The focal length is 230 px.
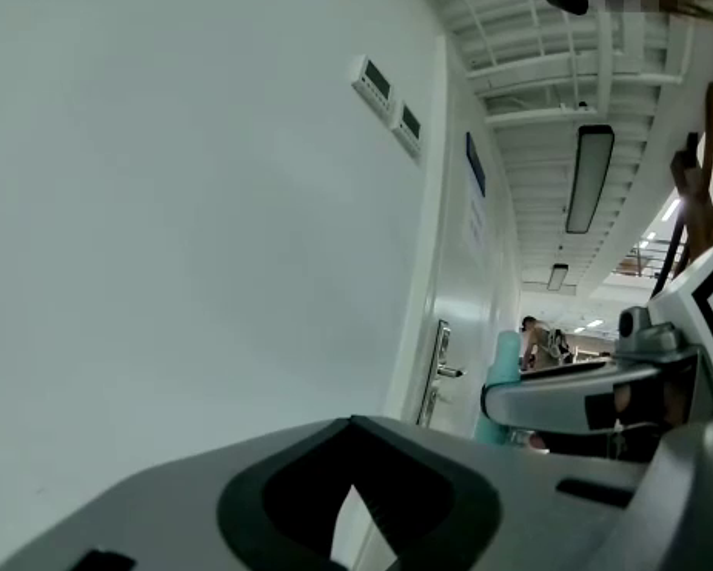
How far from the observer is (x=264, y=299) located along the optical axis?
8.89 inches

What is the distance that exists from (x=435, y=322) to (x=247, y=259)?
0.469 m

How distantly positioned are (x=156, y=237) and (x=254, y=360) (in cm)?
14.6

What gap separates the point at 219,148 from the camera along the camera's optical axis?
7.07 inches

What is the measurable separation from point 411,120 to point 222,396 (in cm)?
55.2

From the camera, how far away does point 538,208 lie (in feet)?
6.643

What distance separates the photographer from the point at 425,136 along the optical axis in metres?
0.480

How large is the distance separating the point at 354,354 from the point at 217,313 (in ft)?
0.687

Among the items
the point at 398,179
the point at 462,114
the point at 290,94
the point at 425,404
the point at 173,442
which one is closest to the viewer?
the point at 173,442

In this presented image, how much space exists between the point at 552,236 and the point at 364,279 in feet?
10.532

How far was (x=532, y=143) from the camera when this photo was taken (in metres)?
1.344

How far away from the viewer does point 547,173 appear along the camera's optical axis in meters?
1.546

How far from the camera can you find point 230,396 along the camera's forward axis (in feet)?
0.646

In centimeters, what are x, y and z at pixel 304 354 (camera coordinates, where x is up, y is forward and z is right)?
(-8.3, 26.8, -6.3)

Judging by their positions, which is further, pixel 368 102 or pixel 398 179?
pixel 398 179

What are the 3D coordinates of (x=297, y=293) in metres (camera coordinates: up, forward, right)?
(-0.008, 0.258, -0.066)

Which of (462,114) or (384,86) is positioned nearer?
(384,86)

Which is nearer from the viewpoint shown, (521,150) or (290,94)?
(290,94)

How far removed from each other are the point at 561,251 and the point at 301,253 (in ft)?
12.287

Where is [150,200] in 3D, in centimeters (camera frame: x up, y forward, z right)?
(7.0, 14.2, -16.1)

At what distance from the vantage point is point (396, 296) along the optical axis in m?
0.418

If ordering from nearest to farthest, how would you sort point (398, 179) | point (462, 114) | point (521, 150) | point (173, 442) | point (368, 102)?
point (173, 442) → point (368, 102) → point (398, 179) → point (462, 114) → point (521, 150)

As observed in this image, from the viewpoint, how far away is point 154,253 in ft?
0.486
